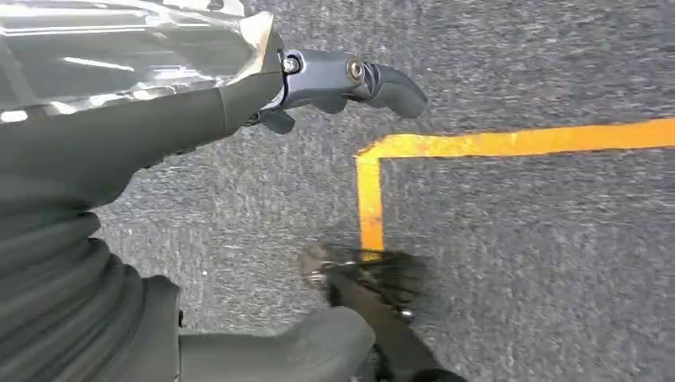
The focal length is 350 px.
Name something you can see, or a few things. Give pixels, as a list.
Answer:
- grey carpet floor [558, 255]

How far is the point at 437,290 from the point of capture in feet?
0.913

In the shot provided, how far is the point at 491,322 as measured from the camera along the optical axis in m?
0.269
